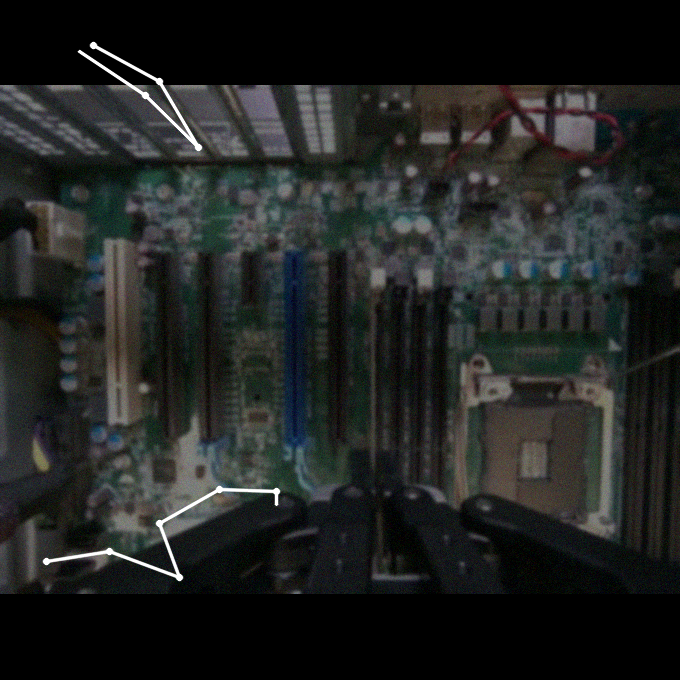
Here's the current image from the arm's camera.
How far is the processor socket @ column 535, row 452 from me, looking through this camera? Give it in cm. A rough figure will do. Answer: About 20 centimetres from the camera.
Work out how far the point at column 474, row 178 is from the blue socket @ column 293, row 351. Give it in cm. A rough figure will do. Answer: 11 centimetres or so.
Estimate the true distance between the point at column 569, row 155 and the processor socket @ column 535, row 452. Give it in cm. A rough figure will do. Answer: Somewhere around 13 centimetres.
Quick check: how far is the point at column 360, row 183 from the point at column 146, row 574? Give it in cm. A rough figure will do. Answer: I'd say 18 centimetres.
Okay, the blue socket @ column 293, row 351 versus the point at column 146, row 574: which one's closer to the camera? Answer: the point at column 146, row 574
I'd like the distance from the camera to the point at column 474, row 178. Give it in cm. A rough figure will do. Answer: I'd estimate 18 centimetres.
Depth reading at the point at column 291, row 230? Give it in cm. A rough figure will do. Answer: Approximately 20 centimetres.
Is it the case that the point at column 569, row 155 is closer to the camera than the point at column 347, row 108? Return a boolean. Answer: false
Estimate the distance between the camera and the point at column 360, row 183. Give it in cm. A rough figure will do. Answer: Roughly 20 centimetres from the viewpoint.
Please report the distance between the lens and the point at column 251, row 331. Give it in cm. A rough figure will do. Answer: The depth is 20 centimetres.
